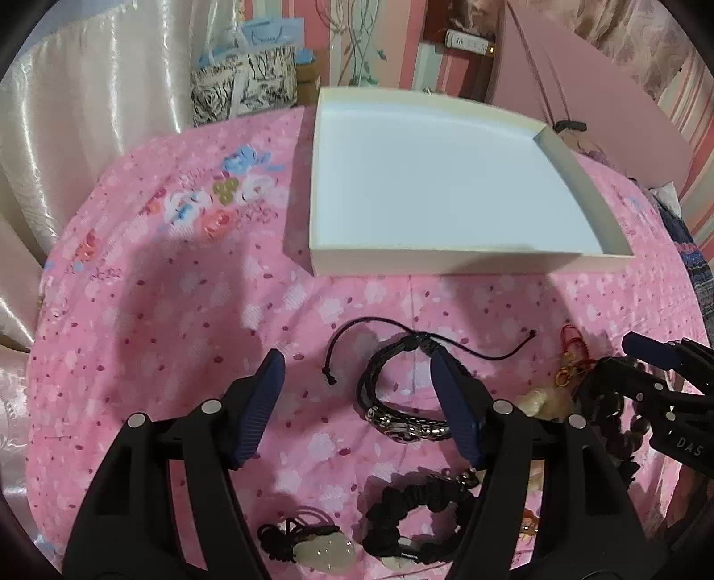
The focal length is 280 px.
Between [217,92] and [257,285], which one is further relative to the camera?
[217,92]

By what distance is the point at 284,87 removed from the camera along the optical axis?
43.6 centimetres

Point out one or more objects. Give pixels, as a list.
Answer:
- leather bracelet (401,401)

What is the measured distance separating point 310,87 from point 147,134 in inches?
16.76

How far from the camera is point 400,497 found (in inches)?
4.33

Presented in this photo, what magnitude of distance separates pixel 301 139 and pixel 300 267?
154mm

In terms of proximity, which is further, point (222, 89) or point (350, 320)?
point (222, 89)

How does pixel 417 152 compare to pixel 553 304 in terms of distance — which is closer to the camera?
pixel 553 304

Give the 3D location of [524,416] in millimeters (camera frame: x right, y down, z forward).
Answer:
(51, 40, 66)

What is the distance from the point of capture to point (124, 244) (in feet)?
0.563

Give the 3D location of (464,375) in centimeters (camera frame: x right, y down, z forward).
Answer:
(3.9, 3.3, 9.0)

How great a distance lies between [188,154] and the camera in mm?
237

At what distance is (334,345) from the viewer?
160 mm

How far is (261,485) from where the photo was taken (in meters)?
0.115

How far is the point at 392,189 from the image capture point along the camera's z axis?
0.224 m

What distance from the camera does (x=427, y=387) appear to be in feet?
0.492

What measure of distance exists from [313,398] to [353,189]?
164 millimetres

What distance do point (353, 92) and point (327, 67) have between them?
66.4cm
